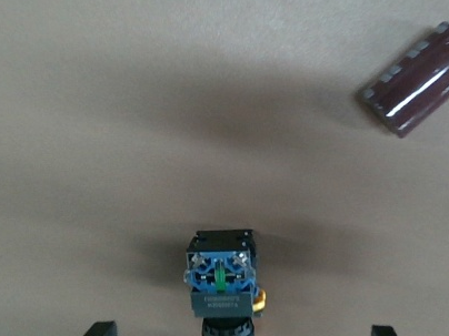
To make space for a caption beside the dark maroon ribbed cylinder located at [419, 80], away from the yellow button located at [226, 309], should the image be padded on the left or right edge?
Right
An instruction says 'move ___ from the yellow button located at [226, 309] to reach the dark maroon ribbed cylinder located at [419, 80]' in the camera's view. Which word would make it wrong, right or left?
Left
